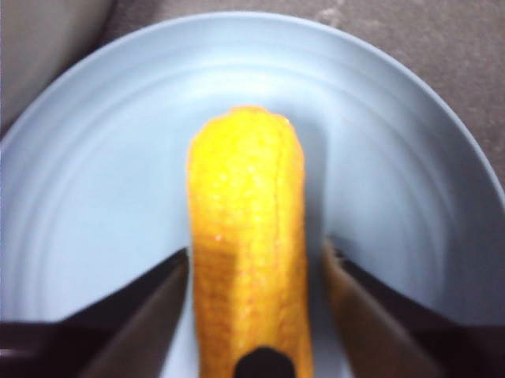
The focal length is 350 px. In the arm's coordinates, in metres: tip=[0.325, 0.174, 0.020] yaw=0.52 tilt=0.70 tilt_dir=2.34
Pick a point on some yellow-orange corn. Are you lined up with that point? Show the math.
Yellow-orange corn: pixel (246, 155)
Spot straight below the gripper: (258, 256)
Offset right in the picture ~ 0.003 m
Offset up in the picture ~ 0.029 m
Picture right, in the arm's axes = (cos(yaw), sin(yaw)) = (cos(0.52), sin(0.52)) = (0.868, 0.497)
Picture up, in the arm's axes = (-sin(yaw), cos(yaw)) = (-0.497, 0.868)
Move = offset right * picture right + offset up * picture up = 0.003 * (0.868, 0.497) + 0.029 * (-0.497, 0.868) = (-0.012, 0.027) m
Target = tip + move = (0.325, 0.174) + (-0.012, 0.027) = (0.313, 0.201) m
Distance to move = sqrt((-0.012)**2 + 0.027**2) = 0.030 m
Lined up (within 0.02 m)? 0.030 >= 0.02, so no
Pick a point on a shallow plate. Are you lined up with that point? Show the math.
Shallow plate: pixel (404, 190)
Spot straight below the gripper: (258, 256)
Offset right in the picture ~ 0.056 m
Offset up in the picture ~ 0.025 m
Picture right, in the arm's axes = (cos(yaw), sin(yaw)) = (cos(0.52), sin(0.52)) = (0.868, 0.497)
Picture up, in the arm's axes = (-sin(yaw), cos(yaw)) = (-0.497, 0.868)
Move = offset right * picture right + offset up * picture up = 0.056 * (0.868, 0.497) + 0.025 * (-0.497, 0.868) = (0.036, 0.050) m
Target = tip + move = (0.325, 0.174) + (0.036, 0.050) = (0.361, 0.224) m
Distance to move = sqrt(0.036**2 + 0.050**2) = 0.062 m
Lined up (within 0.02 m)? 0.062 >= 0.02, so no
